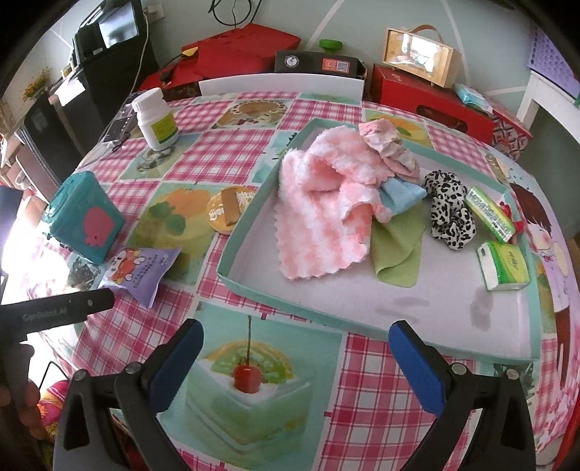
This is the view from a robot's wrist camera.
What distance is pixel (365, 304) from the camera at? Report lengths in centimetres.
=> 15.5
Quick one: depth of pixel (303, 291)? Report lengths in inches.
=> 6.3
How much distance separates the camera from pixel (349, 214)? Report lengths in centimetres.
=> 13.8
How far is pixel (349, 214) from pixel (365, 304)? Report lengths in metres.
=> 0.067
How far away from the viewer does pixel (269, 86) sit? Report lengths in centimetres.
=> 39.5
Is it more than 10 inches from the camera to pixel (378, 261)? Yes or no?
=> No.
